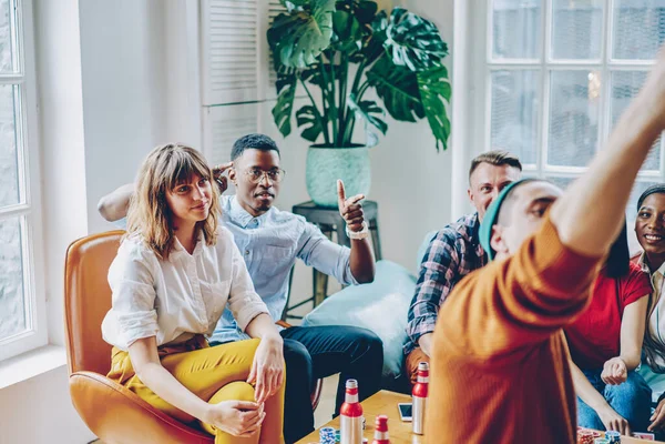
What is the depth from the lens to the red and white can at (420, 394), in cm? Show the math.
Edge pixels: (422, 362), (416, 434)
Actual span parallel to the image plane ~ 19.3 cm
Span in pixels = sqrt((422 - 416)**2 + (434 - 362)**2) = 72 px
Focal length ~ 850 px
Distance from the camera = focal length * actual span / span in pixels = 850 * 19.3 / 72 = 227.8 cm
